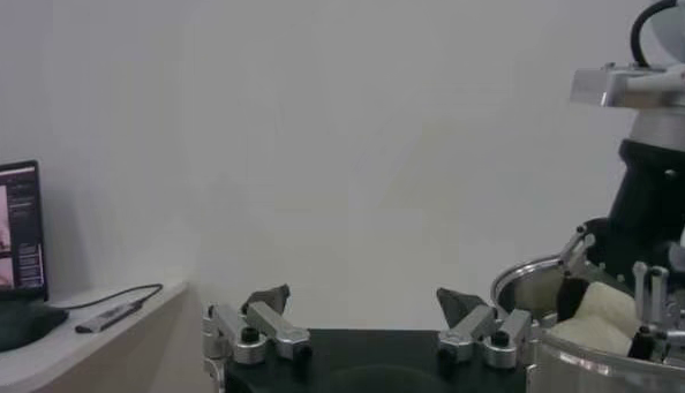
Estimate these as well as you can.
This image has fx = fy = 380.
am i right that pixel (514, 144) is further from camera than pixel (678, 128)

yep

closer to camera: pixel (576, 140) or pixel (676, 103)?

pixel (676, 103)

I need the actual distance from pixel (576, 140) to pixel (510, 155), not the on-screen one.

11.0 centimeters

